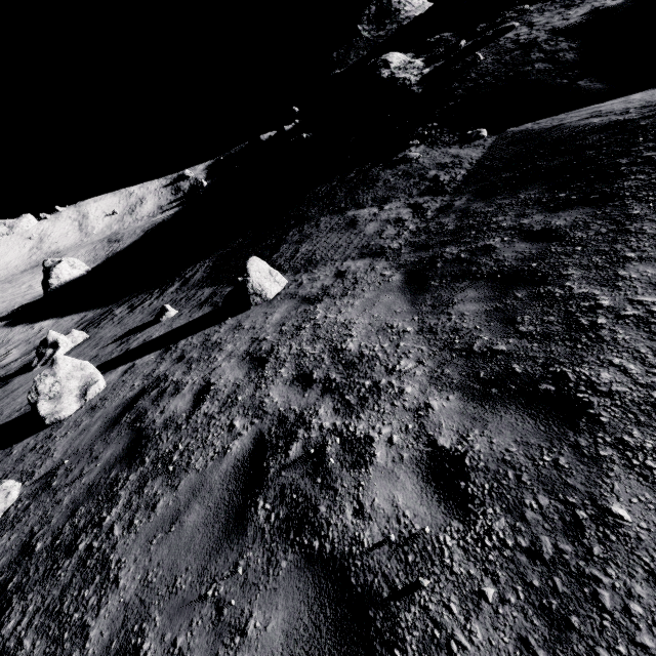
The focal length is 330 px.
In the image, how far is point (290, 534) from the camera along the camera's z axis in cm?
267

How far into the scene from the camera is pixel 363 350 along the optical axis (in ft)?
15.0

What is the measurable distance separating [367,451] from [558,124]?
459 inches

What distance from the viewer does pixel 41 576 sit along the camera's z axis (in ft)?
11.5

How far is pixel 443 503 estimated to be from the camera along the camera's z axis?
241 centimetres

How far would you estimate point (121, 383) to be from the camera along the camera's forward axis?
7.52 m

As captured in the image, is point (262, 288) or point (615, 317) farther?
point (262, 288)

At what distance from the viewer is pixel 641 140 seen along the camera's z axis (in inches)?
233

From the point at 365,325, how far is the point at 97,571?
13.8ft

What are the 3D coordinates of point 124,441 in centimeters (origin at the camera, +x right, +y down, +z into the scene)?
(-317, 176, 511)

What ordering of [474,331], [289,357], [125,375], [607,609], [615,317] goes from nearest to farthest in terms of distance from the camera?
[607,609], [615,317], [474,331], [289,357], [125,375]

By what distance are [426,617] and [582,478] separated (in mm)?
1319

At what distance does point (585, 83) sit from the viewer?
12.3 meters

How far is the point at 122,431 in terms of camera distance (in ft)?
17.8

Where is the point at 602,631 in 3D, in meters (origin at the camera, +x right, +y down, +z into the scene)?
(1.33, 1.47, 1.59)

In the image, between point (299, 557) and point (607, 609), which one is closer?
point (607, 609)

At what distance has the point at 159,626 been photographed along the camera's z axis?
8.22 ft

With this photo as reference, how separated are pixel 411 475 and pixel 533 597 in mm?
1033

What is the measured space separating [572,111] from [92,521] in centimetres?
1692

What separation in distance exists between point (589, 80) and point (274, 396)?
16.7 m

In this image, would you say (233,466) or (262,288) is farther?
(262,288)

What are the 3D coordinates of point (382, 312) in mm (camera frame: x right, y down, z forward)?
(887, -257, 5305)

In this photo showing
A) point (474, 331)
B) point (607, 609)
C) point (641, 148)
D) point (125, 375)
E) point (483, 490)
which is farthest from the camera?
point (125, 375)
